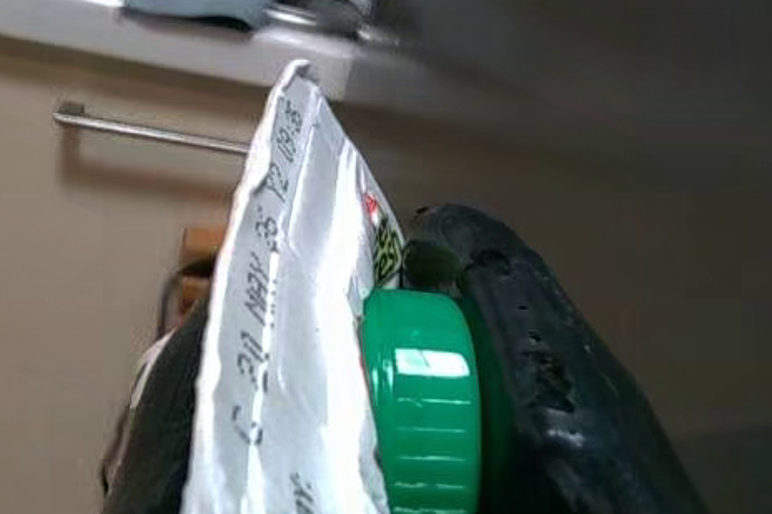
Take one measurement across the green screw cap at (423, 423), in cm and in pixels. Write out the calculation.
Physical span ≈ 1.0 cm
Endpoints: (377, 431), (480, 415)
Span in the image = √((480 - 377)² + (431 - 415)²) = 104 px
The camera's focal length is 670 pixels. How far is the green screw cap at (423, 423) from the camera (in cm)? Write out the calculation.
Depth = focal length × physical span / span in the image = 670 × 1.0 / 104 = 6.4 cm
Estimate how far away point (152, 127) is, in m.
0.510
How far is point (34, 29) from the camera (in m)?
0.467
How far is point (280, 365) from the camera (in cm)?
6.2
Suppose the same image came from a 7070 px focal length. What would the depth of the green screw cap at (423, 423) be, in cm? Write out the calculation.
Depth = focal length × physical span / span in the image = 7070 × 1.0 / 104 = 68.0 cm
